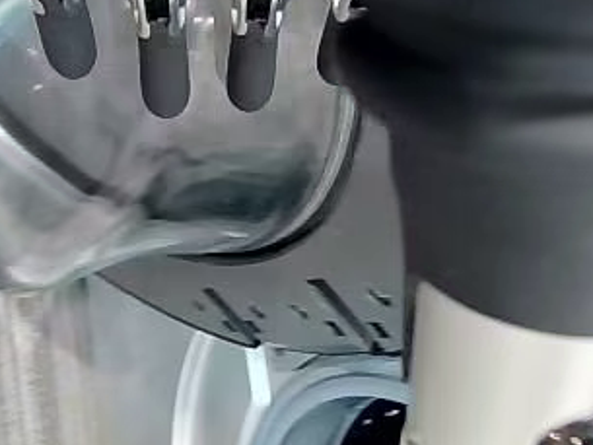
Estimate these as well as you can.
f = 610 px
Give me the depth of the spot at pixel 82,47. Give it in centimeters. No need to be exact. 16 centimeters
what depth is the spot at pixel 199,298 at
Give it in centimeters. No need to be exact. 34 centimeters
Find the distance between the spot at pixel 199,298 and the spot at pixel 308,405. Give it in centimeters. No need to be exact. 12 centimeters
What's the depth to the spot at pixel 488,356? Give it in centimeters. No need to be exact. 8 centimeters
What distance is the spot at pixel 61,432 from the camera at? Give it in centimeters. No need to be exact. 64 centimeters
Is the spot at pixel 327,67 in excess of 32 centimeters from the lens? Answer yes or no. No
